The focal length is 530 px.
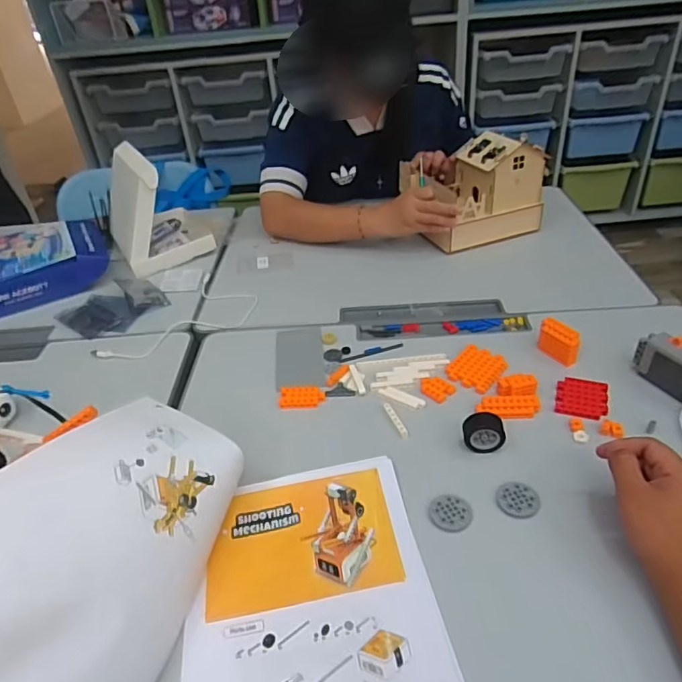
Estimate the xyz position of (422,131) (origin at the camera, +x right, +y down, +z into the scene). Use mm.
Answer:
(169, -435, 1110)

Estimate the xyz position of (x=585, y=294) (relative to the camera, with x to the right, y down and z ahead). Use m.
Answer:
(0.369, -0.070, 0.805)

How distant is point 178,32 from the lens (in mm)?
1857

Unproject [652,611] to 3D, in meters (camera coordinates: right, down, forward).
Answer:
(0.253, 0.220, 0.434)

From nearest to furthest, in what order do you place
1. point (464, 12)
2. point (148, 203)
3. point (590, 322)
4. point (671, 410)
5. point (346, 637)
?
point (346, 637) < point (671, 410) < point (590, 322) < point (148, 203) < point (464, 12)

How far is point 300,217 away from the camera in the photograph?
993mm

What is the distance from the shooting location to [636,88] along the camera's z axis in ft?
6.354

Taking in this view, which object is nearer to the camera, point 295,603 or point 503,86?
point 295,603

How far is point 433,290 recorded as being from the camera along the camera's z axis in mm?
887

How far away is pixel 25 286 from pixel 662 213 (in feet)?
7.635

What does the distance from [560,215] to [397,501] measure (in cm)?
69.7

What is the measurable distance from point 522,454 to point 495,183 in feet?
1.673

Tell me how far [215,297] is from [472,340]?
422mm

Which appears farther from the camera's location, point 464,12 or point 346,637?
point 464,12

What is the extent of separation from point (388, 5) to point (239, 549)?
2.654ft

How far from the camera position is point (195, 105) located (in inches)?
77.59

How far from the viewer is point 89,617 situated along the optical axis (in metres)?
0.388

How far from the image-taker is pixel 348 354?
2.390 feet

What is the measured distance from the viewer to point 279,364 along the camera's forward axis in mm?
719

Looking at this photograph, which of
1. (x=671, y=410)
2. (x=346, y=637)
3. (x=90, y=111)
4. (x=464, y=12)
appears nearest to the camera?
(x=346, y=637)

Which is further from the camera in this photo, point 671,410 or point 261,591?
point 671,410

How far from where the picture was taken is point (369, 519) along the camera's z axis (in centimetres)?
52.2

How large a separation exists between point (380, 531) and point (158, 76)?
1922 mm
